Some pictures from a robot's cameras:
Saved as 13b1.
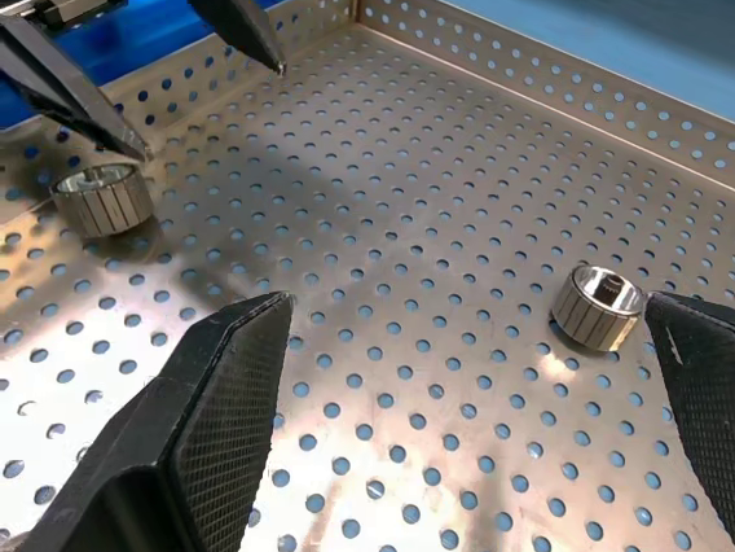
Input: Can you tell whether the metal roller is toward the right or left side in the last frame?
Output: right
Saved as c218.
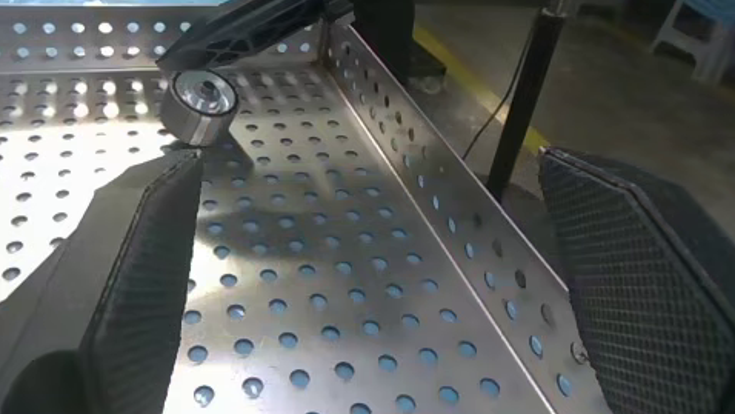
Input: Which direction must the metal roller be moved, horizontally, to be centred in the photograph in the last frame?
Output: right
